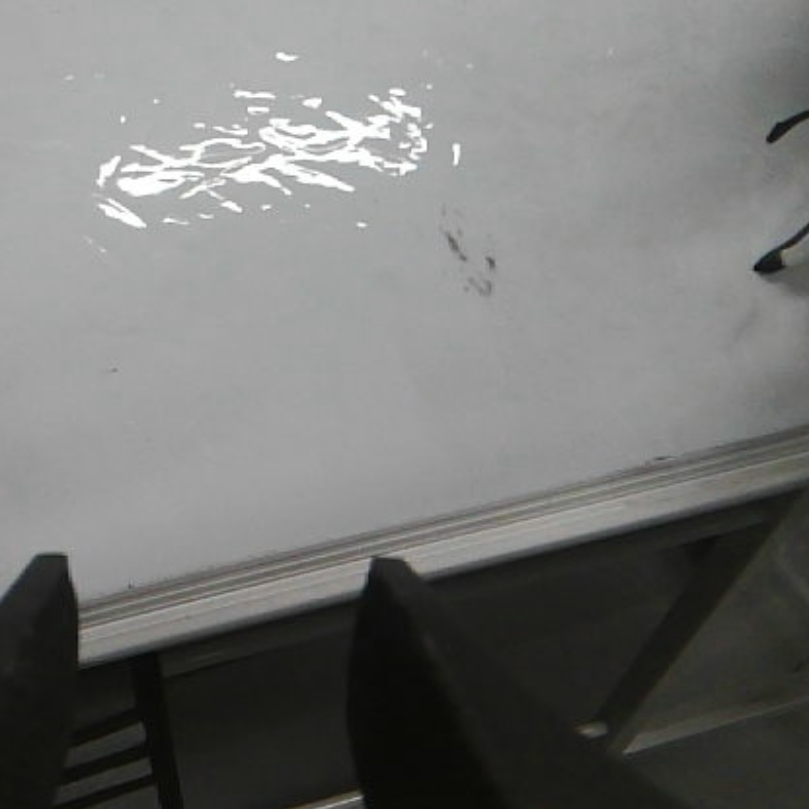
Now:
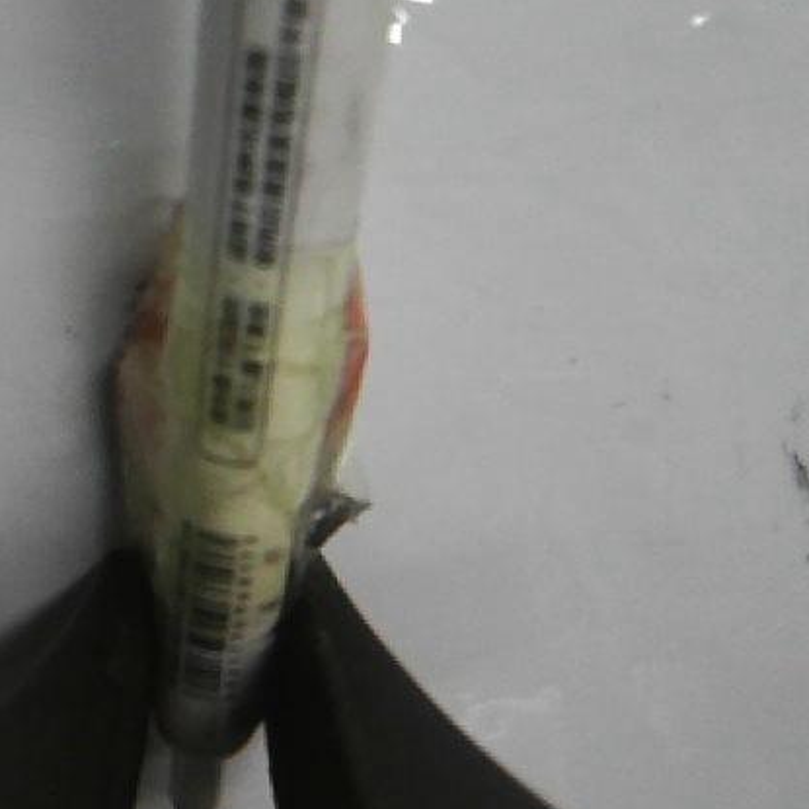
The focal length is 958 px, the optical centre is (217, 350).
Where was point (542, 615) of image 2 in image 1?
[330, 312]
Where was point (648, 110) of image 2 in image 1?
[346, 67]
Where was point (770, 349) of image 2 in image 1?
[424, 179]
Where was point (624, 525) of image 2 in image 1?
[365, 266]
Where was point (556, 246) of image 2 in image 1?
[313, 127]
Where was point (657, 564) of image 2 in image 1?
[385, 288]
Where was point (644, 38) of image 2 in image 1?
[339, 36]
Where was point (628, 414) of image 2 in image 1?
[358, 208]
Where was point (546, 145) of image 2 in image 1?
[302, 82]
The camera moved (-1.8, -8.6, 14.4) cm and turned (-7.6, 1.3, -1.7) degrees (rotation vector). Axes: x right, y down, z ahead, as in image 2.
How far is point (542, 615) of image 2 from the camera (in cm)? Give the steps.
In image 1: (330, 312)
Lens distortion: small
Corrected for the turn = (330, 312) rotated by (7.6, -1.3, 1.7) degrees = (312, 187)
Shift in y = 187 − 615 = -428 px
Pixels from centre = 187 − 350 = -163 px
Depth = (focal length × move down − pixels from centre × move ahead) / shift = (958 × (-8.6) − (-163) × 14.4) / (-428) = (-8238.8 − (-2347.2)) / (-428) = -5891.6 / (-428) = 13.8 cm
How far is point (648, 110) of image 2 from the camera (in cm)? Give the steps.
In image 1: (346, 67)
Lens distortion: small
Corrected for the turn = (346, 67) rotated by (7.6, -1.3, 1.7) degrees = (340, -73)
Shift in x = 340 − 648 = -308 px
Pixels from centre = 340 − 217 = 123 px
Depth = (focal length × move right − pixels from centre × move ahead) / shift = (958 × (-1.8) − 123 × 14.4) / (-308) = (-1724.4 − 1771.2) / (-308) = -3495.6 / (-308) = 11.3 cm
